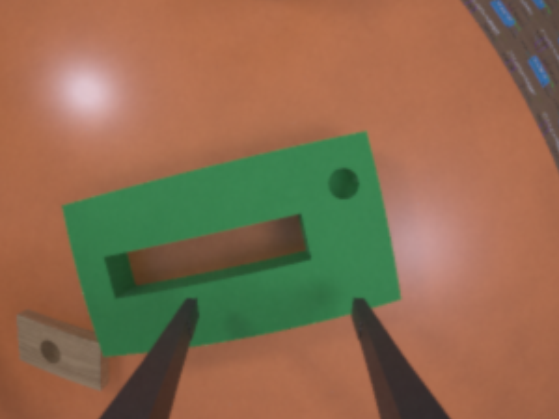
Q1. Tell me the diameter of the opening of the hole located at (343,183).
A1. 1.8 centimetres

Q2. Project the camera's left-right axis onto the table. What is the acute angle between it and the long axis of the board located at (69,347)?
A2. 9°

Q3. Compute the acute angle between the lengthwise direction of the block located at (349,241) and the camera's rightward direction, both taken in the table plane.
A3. 13°

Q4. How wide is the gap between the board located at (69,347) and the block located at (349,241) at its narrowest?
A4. 1.2 centimetres

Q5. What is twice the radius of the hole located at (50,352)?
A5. 2.0 centimetres

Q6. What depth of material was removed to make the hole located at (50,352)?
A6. 1.2 centimetres

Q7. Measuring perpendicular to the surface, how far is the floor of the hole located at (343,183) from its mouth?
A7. 1.3 centimetres

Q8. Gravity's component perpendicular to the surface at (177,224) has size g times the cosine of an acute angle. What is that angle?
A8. 0°

